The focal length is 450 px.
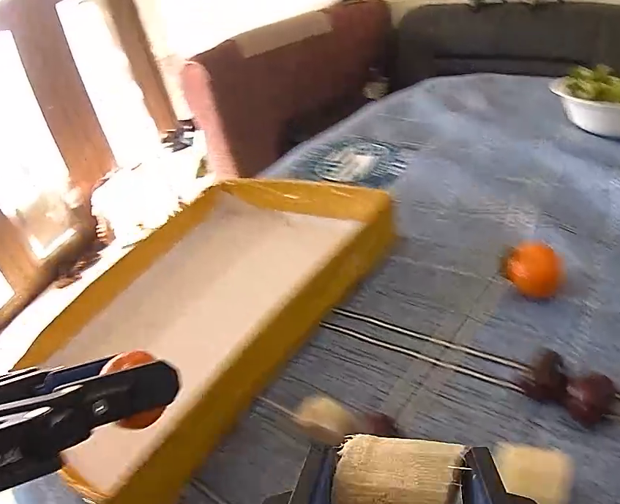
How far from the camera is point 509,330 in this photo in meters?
0.259

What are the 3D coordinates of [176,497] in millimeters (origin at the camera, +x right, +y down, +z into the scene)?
(-84, 136, 226)

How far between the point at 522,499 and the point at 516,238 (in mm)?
287

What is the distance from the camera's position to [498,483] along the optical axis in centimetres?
8.3

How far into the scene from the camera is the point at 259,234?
453 millimetres

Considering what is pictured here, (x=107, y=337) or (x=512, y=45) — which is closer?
(x=107, y=337)

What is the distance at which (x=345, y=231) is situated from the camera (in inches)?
16.20

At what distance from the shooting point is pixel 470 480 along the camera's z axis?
0.090 metres

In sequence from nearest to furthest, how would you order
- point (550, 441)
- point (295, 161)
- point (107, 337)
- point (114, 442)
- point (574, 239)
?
1. point (550, 441)
2. point (114, 442)
3. point (574, 239)
4. point (107, 337)
5. point (295, 161)

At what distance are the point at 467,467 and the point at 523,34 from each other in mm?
1621

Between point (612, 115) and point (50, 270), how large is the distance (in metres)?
3.318

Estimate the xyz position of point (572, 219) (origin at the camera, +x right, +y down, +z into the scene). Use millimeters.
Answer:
(212, -35, 327)

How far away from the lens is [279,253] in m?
0.413

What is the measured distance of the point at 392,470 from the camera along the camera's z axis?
0.101m

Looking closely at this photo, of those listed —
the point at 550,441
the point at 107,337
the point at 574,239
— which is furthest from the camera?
the point at 107,337

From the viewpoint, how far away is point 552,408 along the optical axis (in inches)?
7.93

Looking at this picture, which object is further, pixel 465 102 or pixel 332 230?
pixel 465 102

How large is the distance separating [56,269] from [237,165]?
2.120 meters

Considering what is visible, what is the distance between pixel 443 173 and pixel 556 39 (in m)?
1.228

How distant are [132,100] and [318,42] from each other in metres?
2.114

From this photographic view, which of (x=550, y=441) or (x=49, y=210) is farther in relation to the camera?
(x=49, y=210)

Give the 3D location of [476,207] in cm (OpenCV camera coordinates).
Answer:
(14.5, -4.3, 38.1)

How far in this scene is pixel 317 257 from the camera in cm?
38.9
